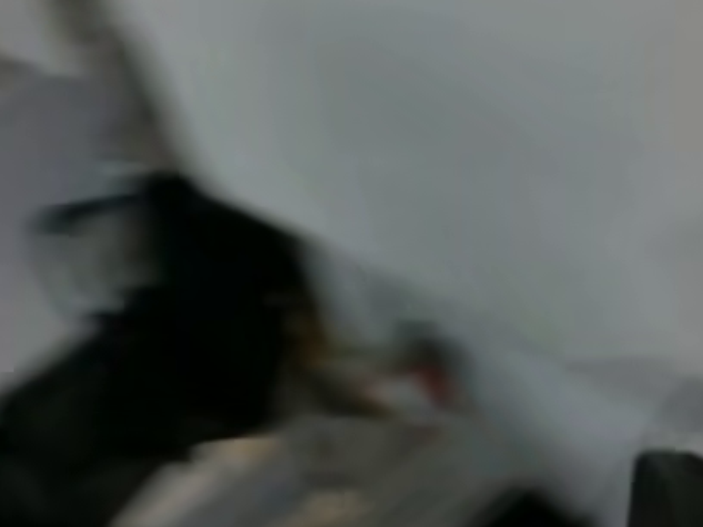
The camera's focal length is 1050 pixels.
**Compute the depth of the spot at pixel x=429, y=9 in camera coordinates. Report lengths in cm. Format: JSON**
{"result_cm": 44.4}

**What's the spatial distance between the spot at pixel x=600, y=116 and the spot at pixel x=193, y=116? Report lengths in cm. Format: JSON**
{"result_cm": 36.0}

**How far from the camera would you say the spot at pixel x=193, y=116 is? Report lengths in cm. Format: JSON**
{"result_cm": 69.3}

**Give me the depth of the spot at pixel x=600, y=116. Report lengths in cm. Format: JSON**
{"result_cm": 39.6}

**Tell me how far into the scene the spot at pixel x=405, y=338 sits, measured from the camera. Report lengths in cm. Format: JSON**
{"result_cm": 61.9}

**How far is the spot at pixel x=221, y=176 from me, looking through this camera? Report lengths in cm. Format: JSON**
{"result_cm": 71.3}

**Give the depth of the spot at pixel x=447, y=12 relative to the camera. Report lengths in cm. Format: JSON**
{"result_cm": 43.8}

